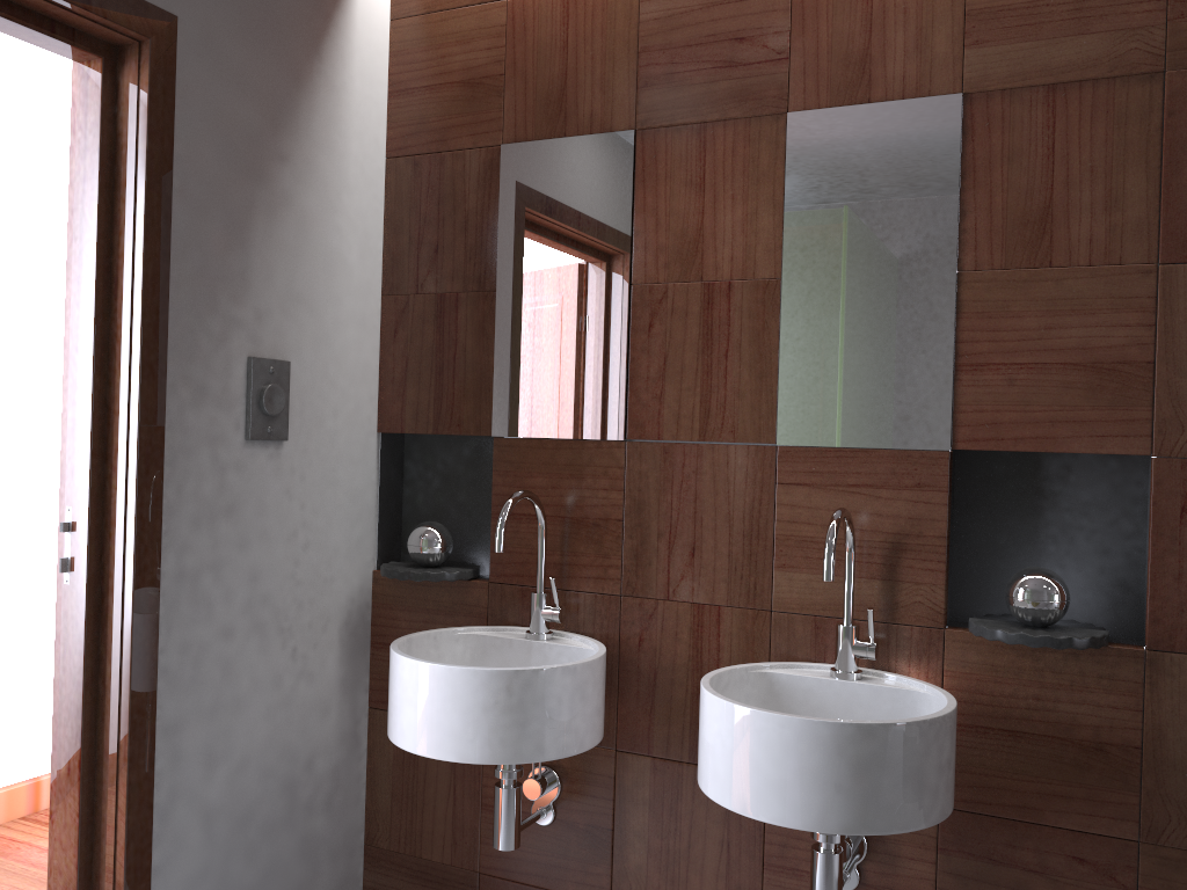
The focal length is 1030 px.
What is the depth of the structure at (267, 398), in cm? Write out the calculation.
Endpoints: (268, 358), (265, 440)
True span ~ 16.5 cm
Span in the image = sqrt((268 - 265)**2 + (440 - 358)**2) = 82 px
Depth = focal length * true span / span in the image = 1030 * 16.5 / 82 = 207.3 cm
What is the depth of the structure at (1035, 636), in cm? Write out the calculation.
Endpoints: (968, 628), (1108, 637)
True span ~ 24.0 cm
Span in the image = sqrt((1108 - 968)**2 + (637 - 628)**2) = 140 px
Depth = focal length * true span / span in the image = 1030 * 24.0 / 140 = 176.6 cm
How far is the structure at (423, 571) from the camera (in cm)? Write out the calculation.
Endpoints: (380, 569), (478, 575)
True span ~ 22.2 cm
Span in the image = sqrt((478 - 380)**2 + (575 - 569)**2) = 98 px
Depth = focal length * true span / span in the image = 1030 * 22.2 / 98 = 233.3 cm
